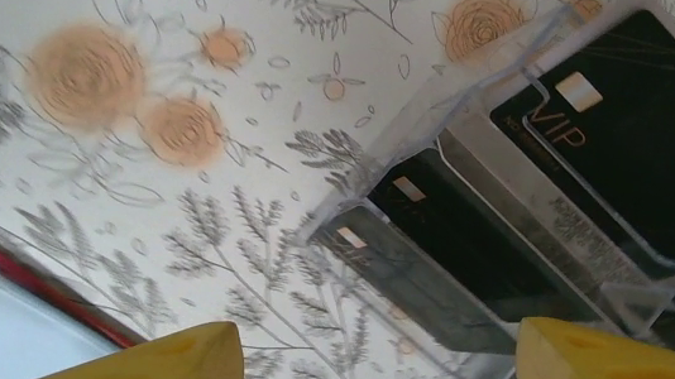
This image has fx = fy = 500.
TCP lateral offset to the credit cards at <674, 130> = right by 8 cm
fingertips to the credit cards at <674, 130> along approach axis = 6 cm
